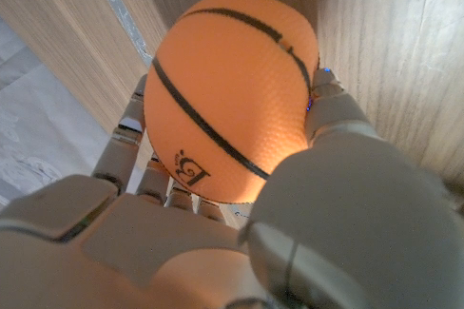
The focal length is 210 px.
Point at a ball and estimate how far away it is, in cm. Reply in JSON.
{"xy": [226, 93], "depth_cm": 9.1}
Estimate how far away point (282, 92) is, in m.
0.090
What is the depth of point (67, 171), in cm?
43.3
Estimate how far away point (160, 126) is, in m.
0.108
